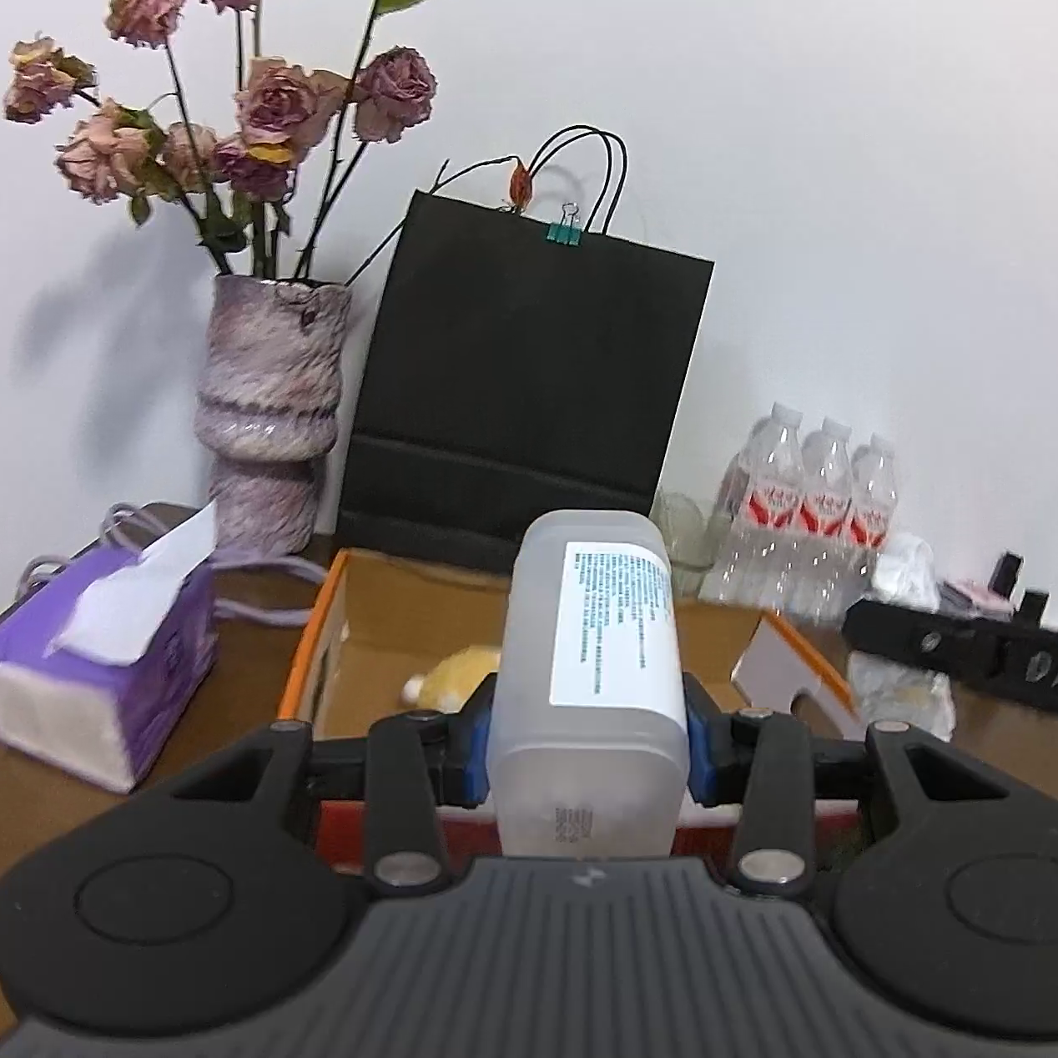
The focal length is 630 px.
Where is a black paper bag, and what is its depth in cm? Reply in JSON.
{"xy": [521, 390], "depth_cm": 47.3}
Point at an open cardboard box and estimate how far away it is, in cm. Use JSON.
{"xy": [319, 641], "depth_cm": 29.8}
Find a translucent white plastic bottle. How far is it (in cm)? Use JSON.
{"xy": [591, 667], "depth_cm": 12.1}
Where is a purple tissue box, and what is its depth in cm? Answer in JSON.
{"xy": [94, 650], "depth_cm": 20.8}
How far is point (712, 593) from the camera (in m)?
0.632
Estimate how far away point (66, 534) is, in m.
0.546
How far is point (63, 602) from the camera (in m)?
0.235
